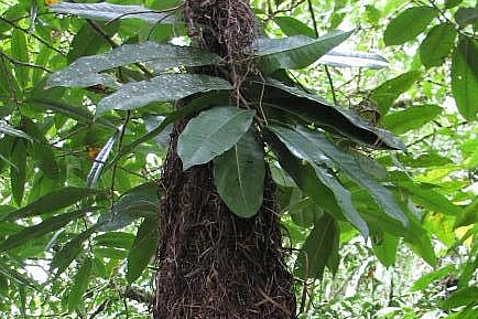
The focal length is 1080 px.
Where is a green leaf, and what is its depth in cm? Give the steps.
Location: (128, 57)
Edge pixels: (46, 80), (216, 55)
Size in the image = √((216 - 46)² + (80 - 55)²) = 172 px
True size ≈ 23.0 cm
Depth = focal length · true size / size in the image = 1080 · 23.0 / 172 = 144.4 cm
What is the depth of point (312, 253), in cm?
192.9
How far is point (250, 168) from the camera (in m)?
1.508
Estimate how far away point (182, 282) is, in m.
1.721
